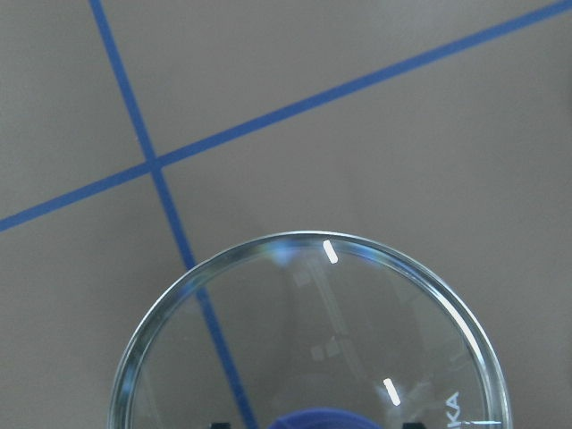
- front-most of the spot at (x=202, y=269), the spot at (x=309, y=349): the spot at (x=202, y=269)
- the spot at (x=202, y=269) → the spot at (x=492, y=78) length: 27.7 centimeters
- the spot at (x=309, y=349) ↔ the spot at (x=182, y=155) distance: 18.8 centimeters
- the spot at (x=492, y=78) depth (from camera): 33.4 centimeters
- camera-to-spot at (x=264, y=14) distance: 35.0 centimeters
